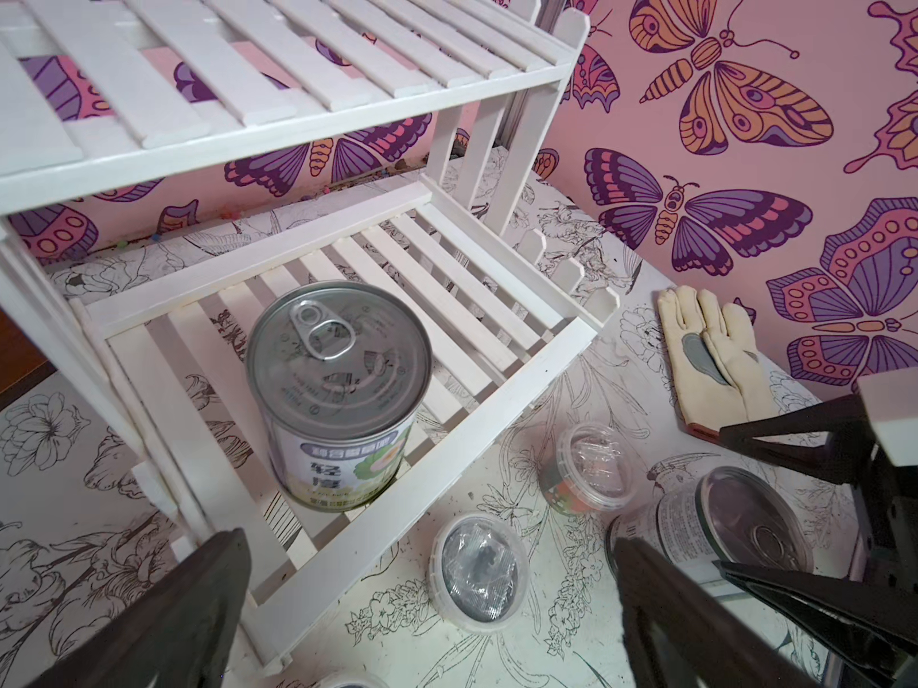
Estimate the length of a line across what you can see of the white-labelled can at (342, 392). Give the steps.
True size ~ 6.7 cm
Edge pixels: (261, 416), (431, 367)
Size in the image = sqrt((431 - 261)**2 + (416 - 367)**2) = 177 px
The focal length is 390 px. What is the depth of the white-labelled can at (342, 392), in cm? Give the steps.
Distance from the camera = focal length * true size / size in the image = 390 * 6.7 / 177 = 14.8 cm
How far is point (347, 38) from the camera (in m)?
0.177
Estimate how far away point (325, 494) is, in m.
0.179
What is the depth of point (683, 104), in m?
0.552
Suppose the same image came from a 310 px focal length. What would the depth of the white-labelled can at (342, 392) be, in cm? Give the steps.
Distance from the camera = focal length * true size / size in the image = 310 * 6.7 / 177 = 11.7 cm
